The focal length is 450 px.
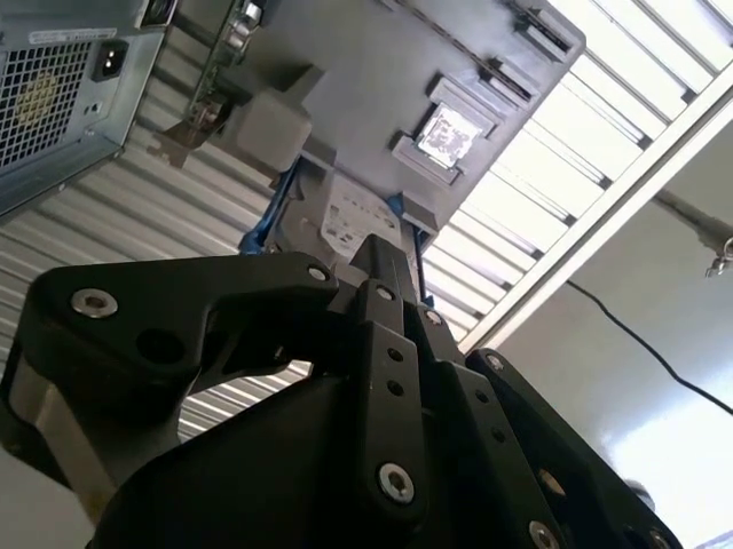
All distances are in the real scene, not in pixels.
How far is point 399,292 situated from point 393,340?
0.117 feet

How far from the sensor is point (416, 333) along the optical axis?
0.12 m

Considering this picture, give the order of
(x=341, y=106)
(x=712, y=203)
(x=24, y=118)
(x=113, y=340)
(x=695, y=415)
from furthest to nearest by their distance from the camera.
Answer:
(x=695, y=415), (x=712, y=203), (x=341, y=106), (x=24, y=118), (x=113, y=340)

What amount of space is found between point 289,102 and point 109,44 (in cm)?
15.2

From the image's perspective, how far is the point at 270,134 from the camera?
204 millimetres

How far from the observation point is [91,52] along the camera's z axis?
10.16 inches

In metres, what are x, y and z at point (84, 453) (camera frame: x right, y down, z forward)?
(-0.040, 0.026, 0.064)

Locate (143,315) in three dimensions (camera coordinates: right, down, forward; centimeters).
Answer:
(-3.6, 0.7, 7.3)

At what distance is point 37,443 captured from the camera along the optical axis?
74 millimetres

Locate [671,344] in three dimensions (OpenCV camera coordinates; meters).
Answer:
(0.703, 0.164, 1.031)

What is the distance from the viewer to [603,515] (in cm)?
7.7

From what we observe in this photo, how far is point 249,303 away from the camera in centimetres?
9.3

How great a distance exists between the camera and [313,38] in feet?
0.99

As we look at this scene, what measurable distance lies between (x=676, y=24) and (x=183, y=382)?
1.262 feet

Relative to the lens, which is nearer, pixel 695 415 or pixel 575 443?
pixel 575 443

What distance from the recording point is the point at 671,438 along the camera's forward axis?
1.43 meters

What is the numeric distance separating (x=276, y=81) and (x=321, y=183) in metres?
0.08

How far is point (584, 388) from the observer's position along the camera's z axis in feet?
4.29

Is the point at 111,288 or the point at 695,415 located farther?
the point at 695,415

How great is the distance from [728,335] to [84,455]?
1.30 meters

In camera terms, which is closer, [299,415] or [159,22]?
[299,415]

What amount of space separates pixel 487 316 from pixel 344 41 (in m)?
0.27

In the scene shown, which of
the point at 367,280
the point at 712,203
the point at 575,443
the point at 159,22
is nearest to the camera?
the point at 575,443
